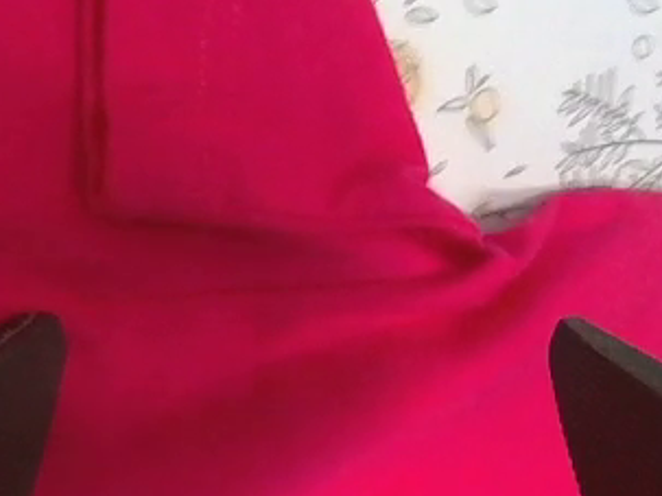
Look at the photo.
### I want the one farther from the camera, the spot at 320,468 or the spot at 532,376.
The spot at 532,376.

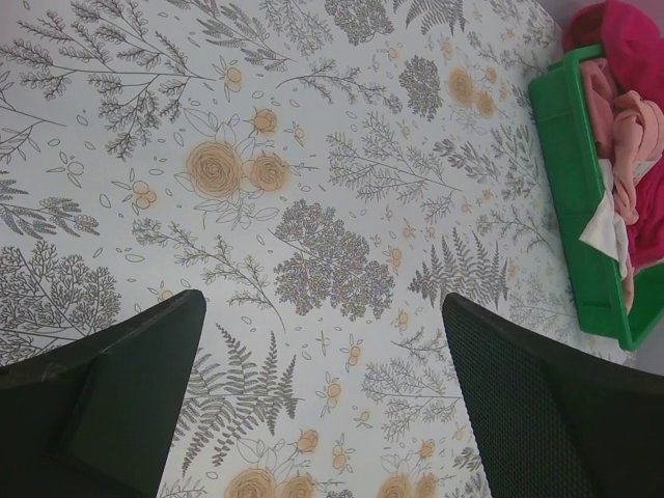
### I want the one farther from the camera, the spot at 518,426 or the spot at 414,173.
The spot at 414,173.

